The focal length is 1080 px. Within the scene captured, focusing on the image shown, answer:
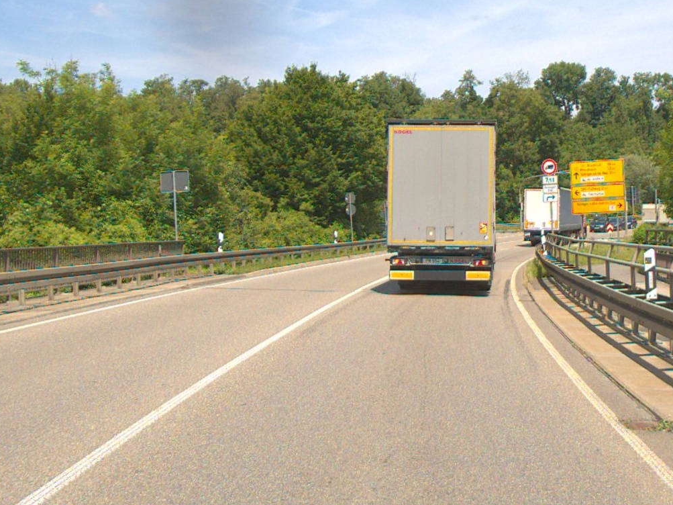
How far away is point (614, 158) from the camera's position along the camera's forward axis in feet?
197

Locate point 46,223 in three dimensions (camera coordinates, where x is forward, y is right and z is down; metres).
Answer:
(29.53, -7.72, -0.73)

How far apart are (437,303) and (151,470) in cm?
1592

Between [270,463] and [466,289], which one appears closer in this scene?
[270,463]

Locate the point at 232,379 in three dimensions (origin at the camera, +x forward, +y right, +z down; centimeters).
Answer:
(1125, -106, 124)

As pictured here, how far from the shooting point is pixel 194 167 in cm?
3908

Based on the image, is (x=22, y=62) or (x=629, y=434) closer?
(x=629, y=434)

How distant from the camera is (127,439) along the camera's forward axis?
8.07 m

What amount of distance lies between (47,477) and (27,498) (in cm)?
46

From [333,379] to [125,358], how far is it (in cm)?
285

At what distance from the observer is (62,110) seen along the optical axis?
3500cm

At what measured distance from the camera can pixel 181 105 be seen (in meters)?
41.2

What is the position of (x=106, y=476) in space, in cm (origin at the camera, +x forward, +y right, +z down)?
(684, -142, 132)

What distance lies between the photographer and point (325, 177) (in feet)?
211

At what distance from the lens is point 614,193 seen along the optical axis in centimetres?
5998

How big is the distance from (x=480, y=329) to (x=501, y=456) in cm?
937

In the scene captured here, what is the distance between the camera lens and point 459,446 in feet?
25.5

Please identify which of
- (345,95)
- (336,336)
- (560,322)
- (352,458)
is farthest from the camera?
(345,95)

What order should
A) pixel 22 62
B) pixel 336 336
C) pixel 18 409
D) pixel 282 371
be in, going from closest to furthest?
pixel 18 409, pixel 282 371, pixel 336 336, pixel 22 62

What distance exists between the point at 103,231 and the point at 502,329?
17.6 m

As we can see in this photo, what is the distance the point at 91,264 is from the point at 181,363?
14167 mm

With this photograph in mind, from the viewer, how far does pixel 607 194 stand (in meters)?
60.1

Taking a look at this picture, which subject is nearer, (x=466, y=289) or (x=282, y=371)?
(x=282, y=371)
